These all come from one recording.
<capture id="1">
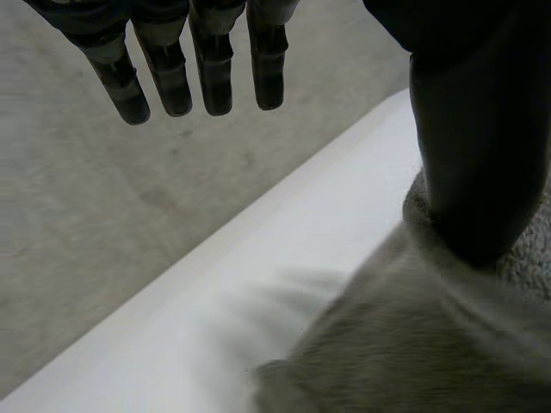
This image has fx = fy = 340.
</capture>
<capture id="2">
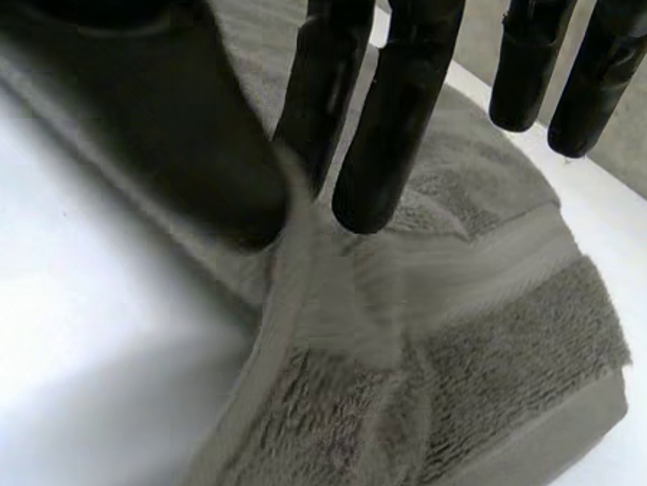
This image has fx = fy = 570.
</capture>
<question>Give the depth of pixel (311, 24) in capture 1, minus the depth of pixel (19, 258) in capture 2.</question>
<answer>48 centimetres</answer>
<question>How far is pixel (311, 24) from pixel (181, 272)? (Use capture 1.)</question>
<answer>60 centimetres</answer>
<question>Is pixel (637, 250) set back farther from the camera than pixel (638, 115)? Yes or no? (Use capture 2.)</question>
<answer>no</answer>
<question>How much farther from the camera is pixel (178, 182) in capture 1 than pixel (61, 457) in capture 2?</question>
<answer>35 centimetres</answer>
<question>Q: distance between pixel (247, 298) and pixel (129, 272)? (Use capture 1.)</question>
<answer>27 centimetres</answer>
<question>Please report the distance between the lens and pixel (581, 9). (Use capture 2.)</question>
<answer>61 centimetres</answer>
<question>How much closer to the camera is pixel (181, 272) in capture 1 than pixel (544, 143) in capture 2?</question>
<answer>11 centimetres</answer>
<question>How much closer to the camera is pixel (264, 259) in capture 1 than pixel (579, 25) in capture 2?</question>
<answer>23 centimetres</answer>
